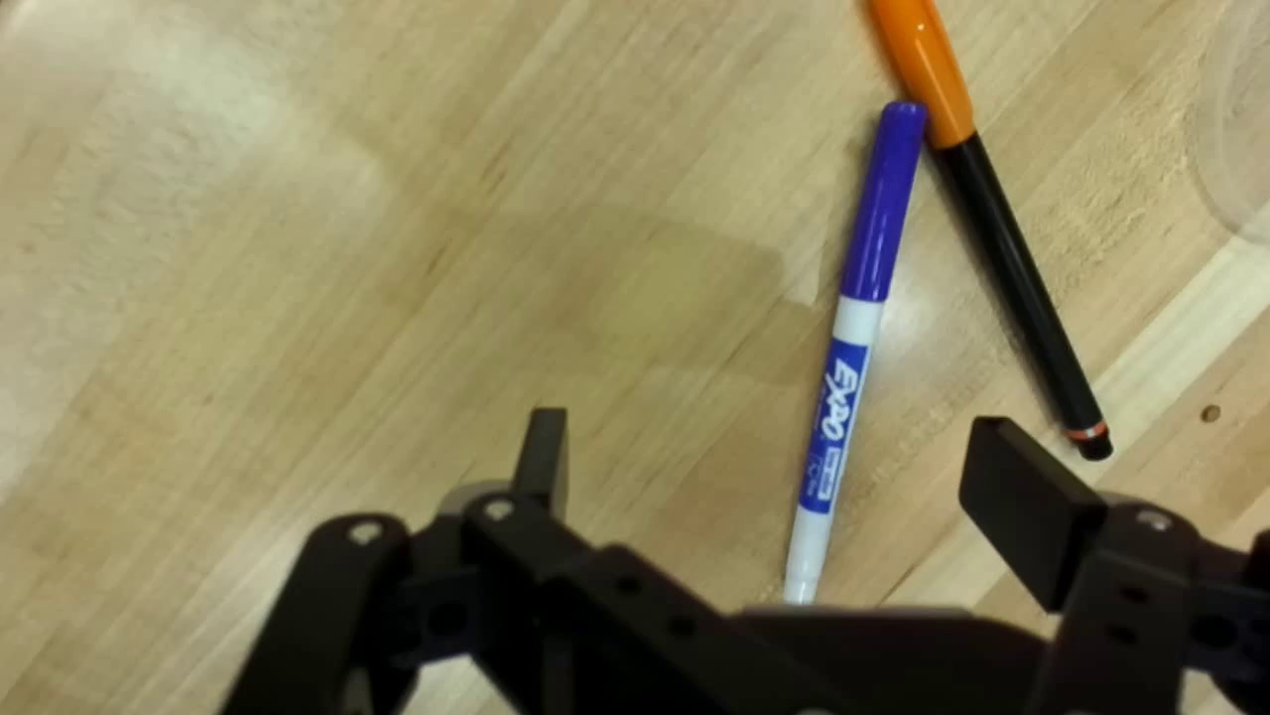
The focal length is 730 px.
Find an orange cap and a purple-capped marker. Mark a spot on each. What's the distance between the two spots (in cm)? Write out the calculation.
Orange cap: pixel (915, 36), depth ≈ 16.4 cm
Purple-capped marker: pixel (897, 145), depth ≈ 16.8 cm
Offset in the image plane ≈ 2.4 cm
Depth offset = 16.8 - 16.4 = 0.4 cm
Straight-line distance = sqrt(offset in the image plane^2 + depth offset^2) = sqrt(2.4^2 + 0.4^2) = 2.4 cm
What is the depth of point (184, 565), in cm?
18.2
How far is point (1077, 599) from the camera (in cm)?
8.8
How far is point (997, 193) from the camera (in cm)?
17.7
